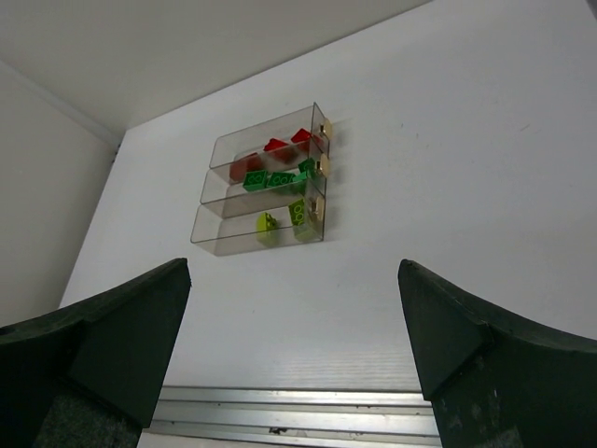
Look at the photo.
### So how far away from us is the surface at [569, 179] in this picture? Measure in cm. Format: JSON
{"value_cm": 44.3}

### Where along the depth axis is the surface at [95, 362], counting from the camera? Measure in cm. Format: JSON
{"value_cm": 8.5}

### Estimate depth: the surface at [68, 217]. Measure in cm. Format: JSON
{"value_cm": 94.7}

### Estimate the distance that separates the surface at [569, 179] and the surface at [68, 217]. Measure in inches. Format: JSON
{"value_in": 42.1}

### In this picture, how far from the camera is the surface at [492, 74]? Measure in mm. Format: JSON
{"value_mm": 568}

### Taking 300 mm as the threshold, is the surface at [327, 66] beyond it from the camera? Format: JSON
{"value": true}

